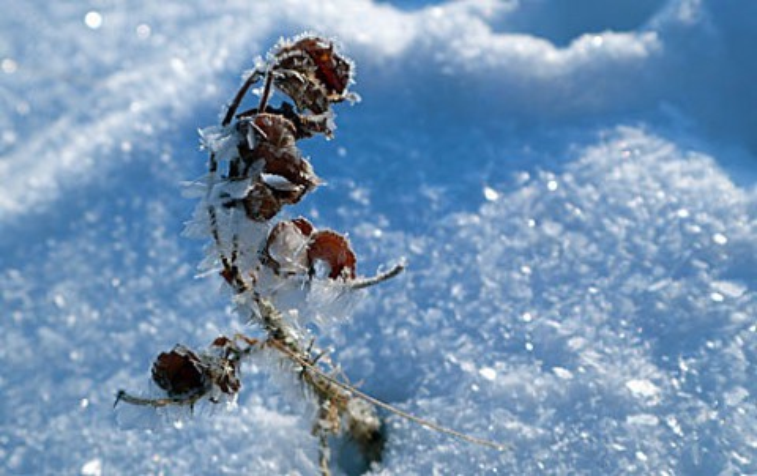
The brown seed pod at (313, 73): how wide?
Answer: 0.9 cm
How much does the dried seed pod at (278, 156) measure along its longest side?
Answer: 1.2 cm
The brown seed pod at (313, 73) is how far from the camera?
Answer: 16.9 cm
Give me the depth of the thin branch at (240, 96).
Answer: 16.1 cm
